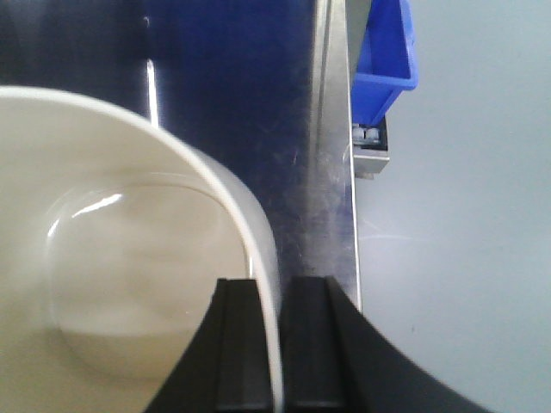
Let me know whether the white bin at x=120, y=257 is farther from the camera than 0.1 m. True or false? true
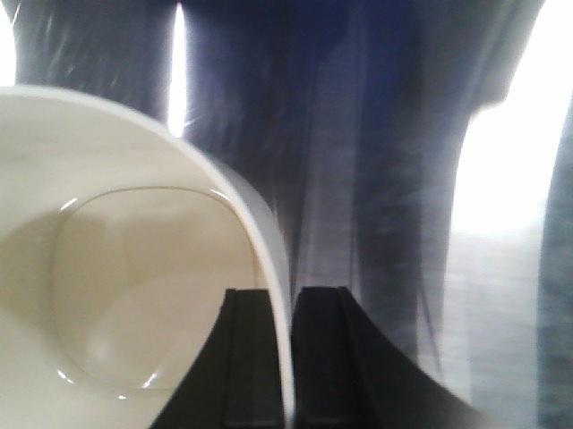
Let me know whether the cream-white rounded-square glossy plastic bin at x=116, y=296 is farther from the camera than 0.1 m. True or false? true
